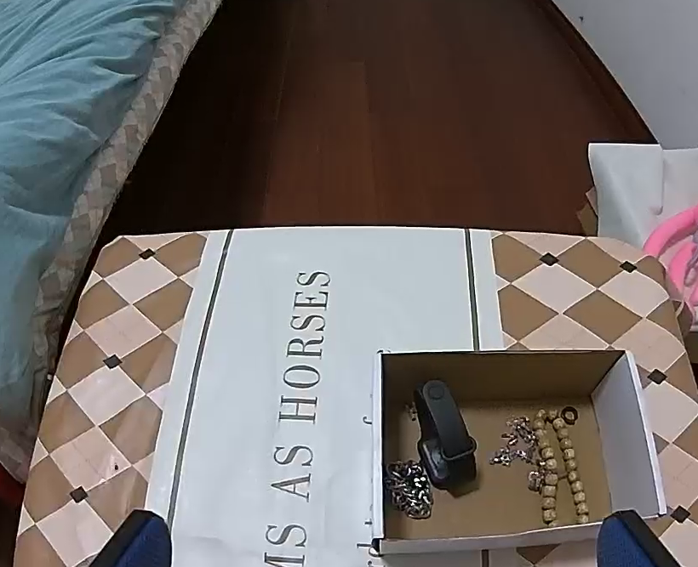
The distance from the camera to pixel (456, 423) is 318 millimetres.
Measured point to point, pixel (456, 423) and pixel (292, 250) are 235 millimetres apart.
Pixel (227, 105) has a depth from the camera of 1423 millimetres.
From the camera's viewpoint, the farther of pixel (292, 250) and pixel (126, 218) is pixel (126, 218).
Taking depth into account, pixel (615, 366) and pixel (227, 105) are 1343 millimetres apart.
